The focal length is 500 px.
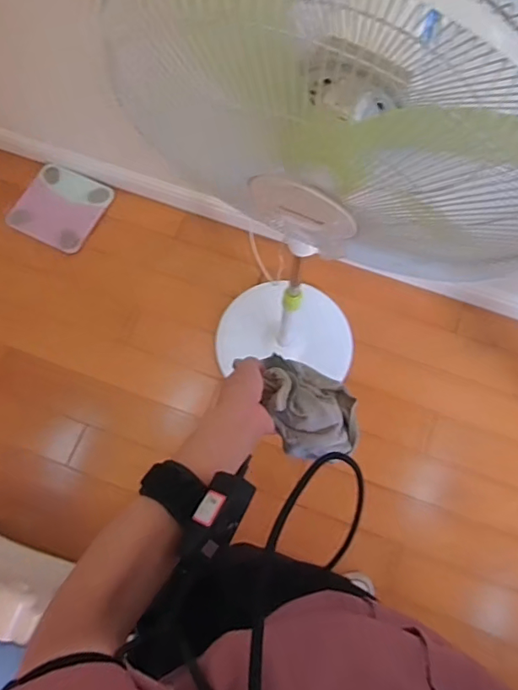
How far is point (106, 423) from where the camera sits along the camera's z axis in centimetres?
152.3

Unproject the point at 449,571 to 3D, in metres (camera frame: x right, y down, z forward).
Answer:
(0.564, 0.671, 1.497)

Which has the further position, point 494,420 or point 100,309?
point 100,309

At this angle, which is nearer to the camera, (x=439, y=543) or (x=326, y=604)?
(x=326, y=604)

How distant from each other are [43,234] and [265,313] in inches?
32.02

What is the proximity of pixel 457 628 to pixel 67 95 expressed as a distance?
6.757 feet

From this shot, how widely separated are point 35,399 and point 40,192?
0.71 meters

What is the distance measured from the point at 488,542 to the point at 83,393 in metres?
1.27

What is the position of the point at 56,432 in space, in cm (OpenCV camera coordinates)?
(-59.9, 25.8, 149.2)

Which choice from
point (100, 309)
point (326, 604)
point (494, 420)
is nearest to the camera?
point (326, 604)

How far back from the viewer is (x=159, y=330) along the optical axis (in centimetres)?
157.5

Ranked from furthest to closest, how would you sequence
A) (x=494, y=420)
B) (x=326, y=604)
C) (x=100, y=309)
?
(x=100, y=309) > (x=494, y=420) > (x=326, y=604)

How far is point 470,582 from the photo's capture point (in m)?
1.49

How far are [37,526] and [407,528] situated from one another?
1075 mm

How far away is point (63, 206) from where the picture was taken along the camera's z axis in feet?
5.51

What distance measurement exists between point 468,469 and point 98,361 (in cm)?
117.1

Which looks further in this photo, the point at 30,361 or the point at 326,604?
the point at 30,361

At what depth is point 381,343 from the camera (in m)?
1.53

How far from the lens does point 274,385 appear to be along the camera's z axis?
1.707ft

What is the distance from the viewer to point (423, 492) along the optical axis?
153.2cm

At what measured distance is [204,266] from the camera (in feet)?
5.12

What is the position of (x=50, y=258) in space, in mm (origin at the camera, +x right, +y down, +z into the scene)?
(-687, -284, 1661)

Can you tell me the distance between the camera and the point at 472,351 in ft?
5.15
